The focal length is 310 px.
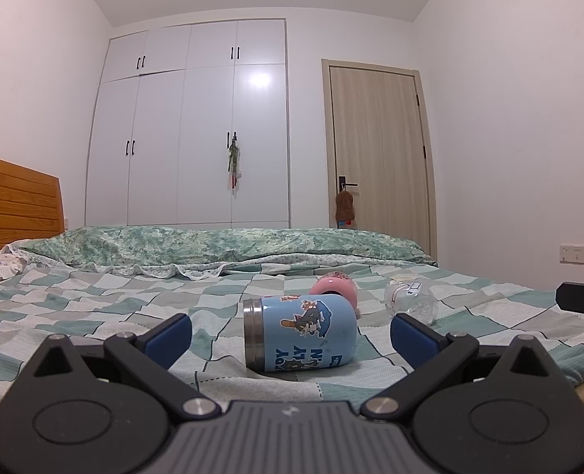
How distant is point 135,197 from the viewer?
2248 mm

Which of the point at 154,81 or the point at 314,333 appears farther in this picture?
the point at 154,81

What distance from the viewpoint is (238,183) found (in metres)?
2.311

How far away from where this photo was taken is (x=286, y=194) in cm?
234.0

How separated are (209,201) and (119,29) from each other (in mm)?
2069

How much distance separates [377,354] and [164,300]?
48.6cm

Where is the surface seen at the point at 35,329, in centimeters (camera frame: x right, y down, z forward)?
(-36.2, 13.0, 31.7)

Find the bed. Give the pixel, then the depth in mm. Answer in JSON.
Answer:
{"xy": [84, 307], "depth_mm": 538}

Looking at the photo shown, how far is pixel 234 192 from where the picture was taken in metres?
2.308

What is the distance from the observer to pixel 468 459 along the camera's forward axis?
3.8 centimetres

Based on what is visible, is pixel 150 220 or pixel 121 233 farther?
pixel 150 220

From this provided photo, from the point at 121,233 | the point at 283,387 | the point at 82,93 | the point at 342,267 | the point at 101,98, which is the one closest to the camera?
the point at 283,387

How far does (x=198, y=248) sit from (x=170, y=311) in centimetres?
62.6

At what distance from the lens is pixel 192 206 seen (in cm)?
228.3

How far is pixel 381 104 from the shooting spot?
2409 mm

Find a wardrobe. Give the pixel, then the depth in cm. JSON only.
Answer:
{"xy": [193, 127], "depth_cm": 228.4}

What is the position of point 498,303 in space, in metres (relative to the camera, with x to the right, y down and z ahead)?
(0.362, 0.116, 0.454)

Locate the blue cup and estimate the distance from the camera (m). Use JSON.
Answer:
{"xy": [300, 334], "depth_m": 0.293}

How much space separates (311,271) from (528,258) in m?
1.331

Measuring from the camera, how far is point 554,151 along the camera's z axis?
1159 mm
